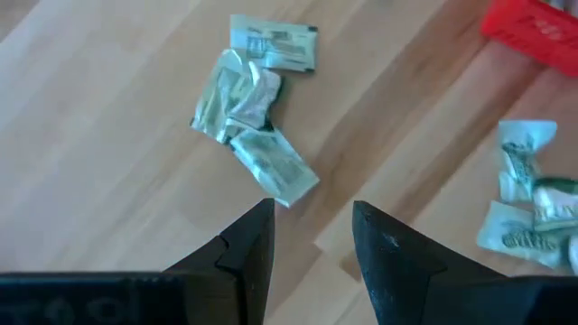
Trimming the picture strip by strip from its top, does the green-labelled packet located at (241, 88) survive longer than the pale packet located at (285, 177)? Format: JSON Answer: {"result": "no"}
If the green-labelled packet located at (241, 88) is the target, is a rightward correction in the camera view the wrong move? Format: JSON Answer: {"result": "yes"}
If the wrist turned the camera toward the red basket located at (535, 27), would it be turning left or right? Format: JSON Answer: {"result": "right"}
